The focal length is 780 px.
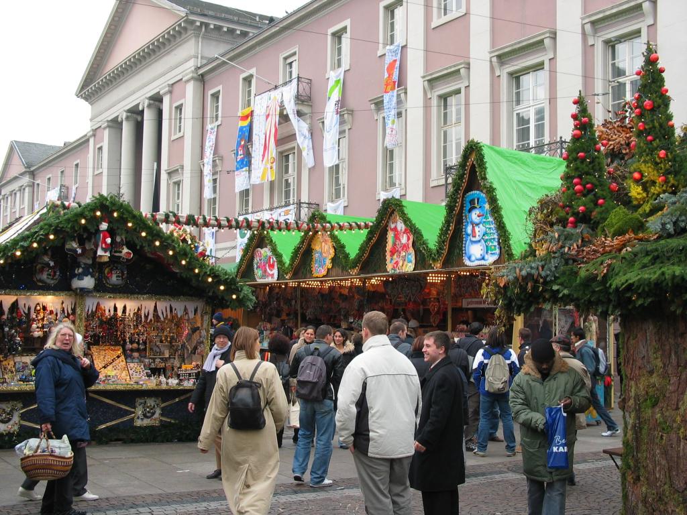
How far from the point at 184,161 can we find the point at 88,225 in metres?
22.8

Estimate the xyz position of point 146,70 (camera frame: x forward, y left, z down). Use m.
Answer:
(37.16, 9.36, -8.92)

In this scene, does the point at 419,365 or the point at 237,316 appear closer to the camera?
the point at 419,365

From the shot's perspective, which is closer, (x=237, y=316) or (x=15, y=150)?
(x=237, y=316)

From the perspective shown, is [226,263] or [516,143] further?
[226,263]

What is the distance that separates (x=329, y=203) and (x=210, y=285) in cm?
1276

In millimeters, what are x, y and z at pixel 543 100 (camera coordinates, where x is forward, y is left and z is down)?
(18359, -4706, -3697)

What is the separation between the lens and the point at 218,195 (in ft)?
102

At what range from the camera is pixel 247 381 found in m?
6.06

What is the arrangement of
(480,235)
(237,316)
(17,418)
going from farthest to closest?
1. (237,316)
2. (480,235)
3. (17,418)

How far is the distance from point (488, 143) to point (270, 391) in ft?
46.7

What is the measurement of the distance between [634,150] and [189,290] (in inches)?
310

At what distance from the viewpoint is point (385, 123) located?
22891mm

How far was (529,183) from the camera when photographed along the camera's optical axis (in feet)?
46.3

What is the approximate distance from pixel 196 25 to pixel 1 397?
25228 mm

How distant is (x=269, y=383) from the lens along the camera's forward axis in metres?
6.19

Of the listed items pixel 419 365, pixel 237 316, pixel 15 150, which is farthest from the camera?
pixel 15 150

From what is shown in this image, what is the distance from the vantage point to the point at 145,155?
36.3m

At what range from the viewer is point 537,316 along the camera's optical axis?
49.4ft

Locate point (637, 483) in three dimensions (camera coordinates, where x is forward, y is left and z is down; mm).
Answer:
(5953, -2241, 1720)

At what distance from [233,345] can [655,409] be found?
3332mm

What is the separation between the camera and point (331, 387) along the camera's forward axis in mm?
8961

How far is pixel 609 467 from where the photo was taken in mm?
9734
